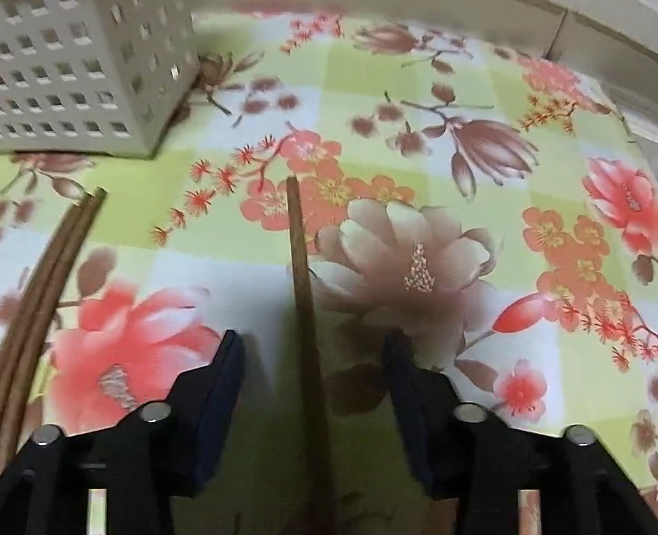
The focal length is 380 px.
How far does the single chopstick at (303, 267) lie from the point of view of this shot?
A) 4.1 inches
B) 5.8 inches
B
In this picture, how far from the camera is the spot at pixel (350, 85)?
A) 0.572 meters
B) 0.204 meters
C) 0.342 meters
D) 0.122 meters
B
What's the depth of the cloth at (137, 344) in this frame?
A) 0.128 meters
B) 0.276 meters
A
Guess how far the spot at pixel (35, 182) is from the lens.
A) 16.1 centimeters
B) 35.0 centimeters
A
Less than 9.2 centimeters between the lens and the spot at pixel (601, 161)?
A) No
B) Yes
A
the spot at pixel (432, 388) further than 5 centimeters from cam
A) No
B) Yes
B
